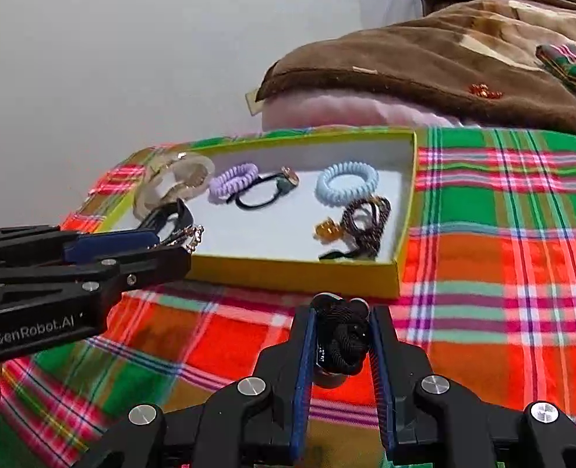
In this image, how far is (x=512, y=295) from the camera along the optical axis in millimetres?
177

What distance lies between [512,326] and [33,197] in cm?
110.2

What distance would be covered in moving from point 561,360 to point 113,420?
0.269 m

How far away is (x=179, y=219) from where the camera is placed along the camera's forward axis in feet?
1.016

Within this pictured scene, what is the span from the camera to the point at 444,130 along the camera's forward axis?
1.070 feet

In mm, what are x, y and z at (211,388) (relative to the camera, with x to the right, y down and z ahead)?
(-48, 90, 195)

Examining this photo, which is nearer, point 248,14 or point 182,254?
point 182,254

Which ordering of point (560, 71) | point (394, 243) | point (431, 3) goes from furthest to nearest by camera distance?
point (431, 3) > point (560, 71) > point (394, 243)

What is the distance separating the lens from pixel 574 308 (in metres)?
0.153

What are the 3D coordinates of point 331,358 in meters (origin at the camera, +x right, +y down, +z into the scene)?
(0.013, 0.039, 0.109)

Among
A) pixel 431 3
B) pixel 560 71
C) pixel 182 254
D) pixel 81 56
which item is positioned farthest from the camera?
pixel 431 3

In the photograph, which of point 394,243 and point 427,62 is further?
point 427,62

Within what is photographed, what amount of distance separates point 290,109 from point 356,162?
0.290 m

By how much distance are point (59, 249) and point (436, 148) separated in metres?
0.313

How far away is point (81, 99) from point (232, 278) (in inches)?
36.42

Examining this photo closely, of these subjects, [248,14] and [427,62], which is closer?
[427,62]

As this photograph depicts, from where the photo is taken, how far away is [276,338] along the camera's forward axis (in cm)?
21.0

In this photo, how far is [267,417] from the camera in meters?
0.072

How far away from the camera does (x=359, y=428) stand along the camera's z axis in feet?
0.509

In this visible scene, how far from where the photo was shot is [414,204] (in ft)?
0.852

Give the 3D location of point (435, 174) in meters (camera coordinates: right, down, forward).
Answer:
(0.123, -0.050, 0.280)

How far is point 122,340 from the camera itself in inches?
9.67

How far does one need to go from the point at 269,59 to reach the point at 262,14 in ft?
0.603
